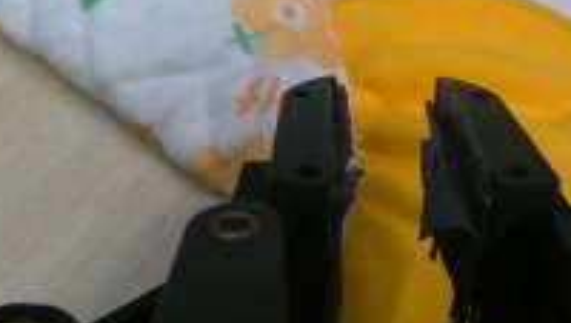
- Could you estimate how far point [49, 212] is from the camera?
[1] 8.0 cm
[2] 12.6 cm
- [2]
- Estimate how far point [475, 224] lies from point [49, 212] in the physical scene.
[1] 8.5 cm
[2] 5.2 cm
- [1]
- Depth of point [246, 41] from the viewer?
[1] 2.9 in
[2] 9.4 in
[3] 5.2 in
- [3]
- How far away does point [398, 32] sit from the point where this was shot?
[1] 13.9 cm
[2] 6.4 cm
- [1]
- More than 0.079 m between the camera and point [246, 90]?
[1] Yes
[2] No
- [1]
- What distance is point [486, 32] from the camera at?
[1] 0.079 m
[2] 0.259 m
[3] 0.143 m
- [3]
